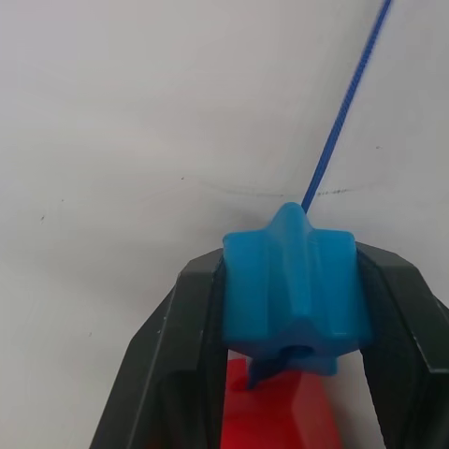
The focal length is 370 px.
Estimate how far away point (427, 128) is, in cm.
11.4
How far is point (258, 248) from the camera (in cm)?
8.4
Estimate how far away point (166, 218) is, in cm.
12.9
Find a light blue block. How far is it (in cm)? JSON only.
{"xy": [294, 289], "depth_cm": 7.2}
